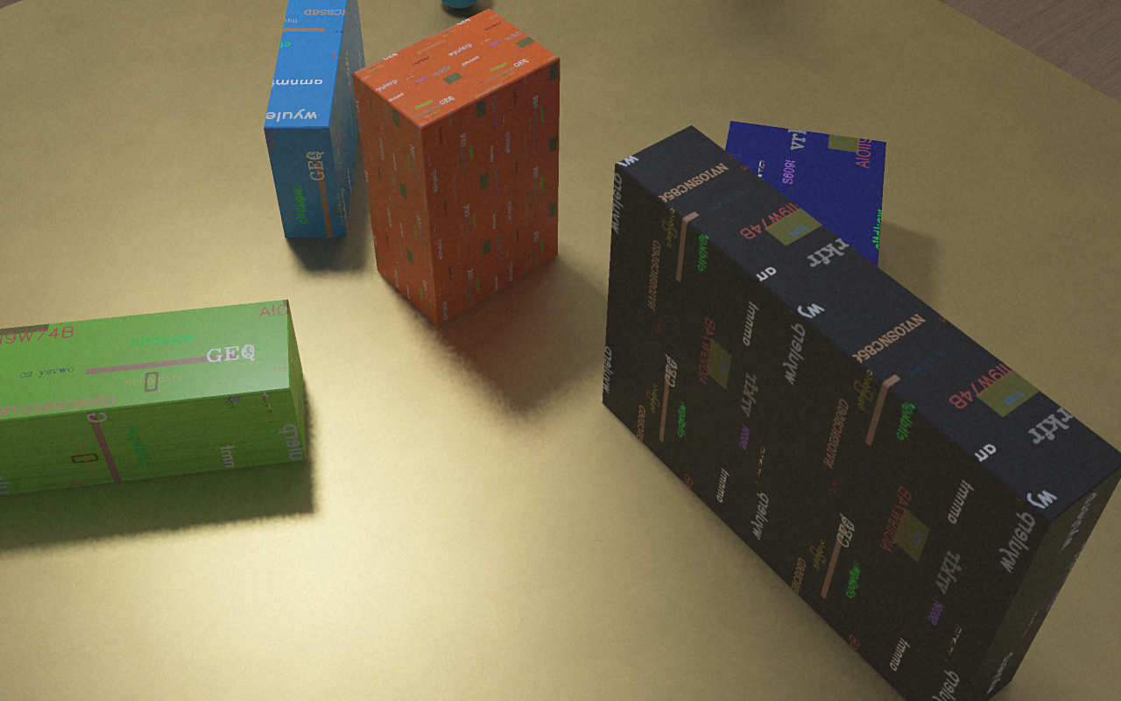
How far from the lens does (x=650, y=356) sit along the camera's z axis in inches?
28.33

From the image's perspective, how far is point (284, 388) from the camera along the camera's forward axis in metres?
0.718

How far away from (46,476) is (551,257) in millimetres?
335

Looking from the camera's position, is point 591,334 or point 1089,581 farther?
point 591,334

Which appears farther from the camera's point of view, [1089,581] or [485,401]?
[485,401]

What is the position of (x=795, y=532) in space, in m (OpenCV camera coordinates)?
(0.119, 0.092, 0.681)

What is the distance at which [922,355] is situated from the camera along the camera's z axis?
0.575 metres

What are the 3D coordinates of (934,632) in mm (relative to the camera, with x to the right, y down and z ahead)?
(173, 130, 620)

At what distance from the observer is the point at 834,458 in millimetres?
621

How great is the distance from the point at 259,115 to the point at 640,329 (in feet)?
1.314

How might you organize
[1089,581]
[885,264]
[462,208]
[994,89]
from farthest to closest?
1. [994,89]
2. [885,264]
3. [462,208]
4. [1089,581]

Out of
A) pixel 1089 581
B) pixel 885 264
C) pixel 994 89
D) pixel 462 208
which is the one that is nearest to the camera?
pixel 1089 581

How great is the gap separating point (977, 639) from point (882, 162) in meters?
0.352

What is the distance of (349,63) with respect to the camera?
0.918 m

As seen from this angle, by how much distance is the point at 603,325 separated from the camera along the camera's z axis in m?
0.838

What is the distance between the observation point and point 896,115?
98.1 cm

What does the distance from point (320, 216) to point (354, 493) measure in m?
0.212

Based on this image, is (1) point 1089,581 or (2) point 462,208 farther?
(2) point 462,208

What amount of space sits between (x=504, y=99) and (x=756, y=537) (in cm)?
27.8

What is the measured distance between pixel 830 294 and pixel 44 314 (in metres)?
0.505

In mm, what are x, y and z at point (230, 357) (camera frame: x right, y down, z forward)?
(-180, 4, 732)

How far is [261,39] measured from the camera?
1.035 m

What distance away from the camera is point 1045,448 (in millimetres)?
542
